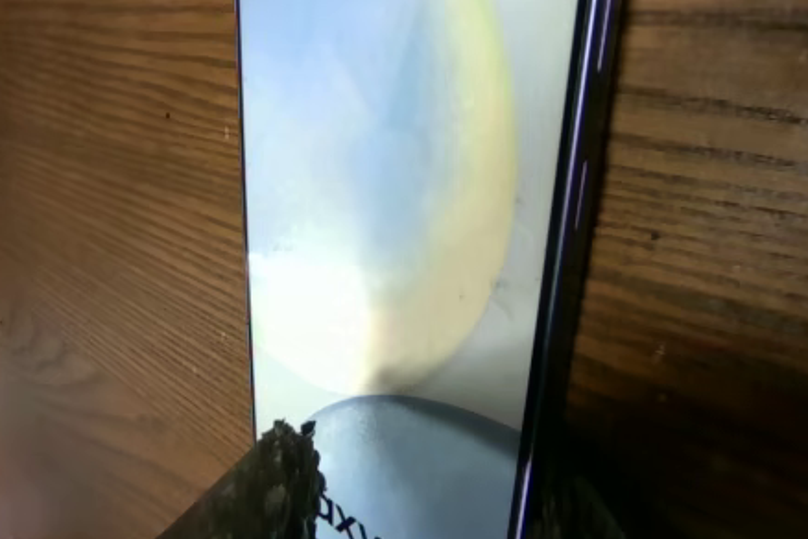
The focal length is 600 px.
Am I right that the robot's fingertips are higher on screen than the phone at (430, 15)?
No
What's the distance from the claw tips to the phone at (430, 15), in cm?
Around 6.9 cm
